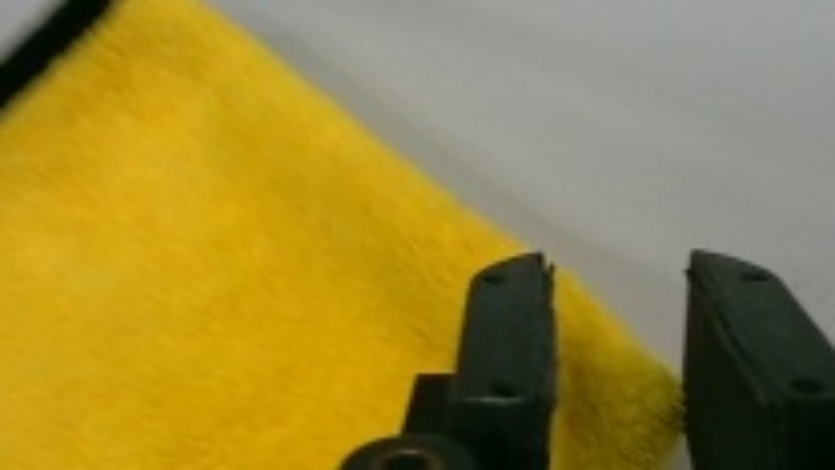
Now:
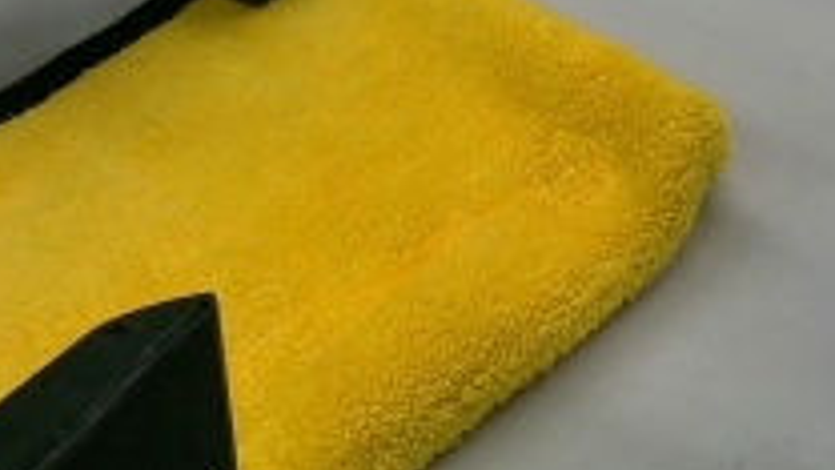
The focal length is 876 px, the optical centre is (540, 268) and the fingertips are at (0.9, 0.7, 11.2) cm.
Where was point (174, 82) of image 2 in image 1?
out of view
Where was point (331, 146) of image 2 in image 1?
[171, 393]
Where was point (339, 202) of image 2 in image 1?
out of view
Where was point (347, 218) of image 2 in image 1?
out of view
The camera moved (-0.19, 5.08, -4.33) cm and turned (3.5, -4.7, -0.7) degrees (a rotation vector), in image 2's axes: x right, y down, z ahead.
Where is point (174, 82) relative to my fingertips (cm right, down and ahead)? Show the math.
In image 1: out of view, so can't triangulate
Depth ≈ 20.9 cm
Right of the camera = (x - centre x) * depth / focal length = (174 - 540) * 20.9 / 876 = -8.7 cm
Down from the camera = (y - centre y) * depth / focal length = (82 - 268) * 20.9 / 876 = -4.4 cm
Offset = (right, down, depth) - fingertips = (-8.7, -4.4, 20.9) - (0.9, 0.7, 11.2) = (-9.6, -5.1, 9.7) cm
Between the fingers? no
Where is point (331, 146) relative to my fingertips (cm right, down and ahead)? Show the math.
In image 1: (171, 393)
Lens distortion: small
With the camera's turn undone = (171, 393) rotated by (-3.5, 4.7, 0.7) degrees = (248, 439)
Parallax in y = 439 - 146 = 293 px
Pixels from centre = 439 - 268 = 171 px
Depth = (focal length * move down - pixels from centre * move ahead) / parallax = (876 * 5.08 - 171 * (-4.33)) / 293 = (4450.08 - (-740.43)) / 293 = 5190.51 / 293 = 17.7 cm
Right of the camera = (x - centre x) * depth / focal length = (331 - 540) * 17.7 / 876 = -4.2 cm
Down from the camera = (y - centre y) * depth / focal length = (146 - 268) * 17.7 / 876 = -2.5 cm
Offset = (right, down, depth) - fingertips = (-4.2, -2.5, 17.7) - (0.9, 0.7, 11.2) = (-5.1, -3.2, 6.5) cm
Between the fingers? no
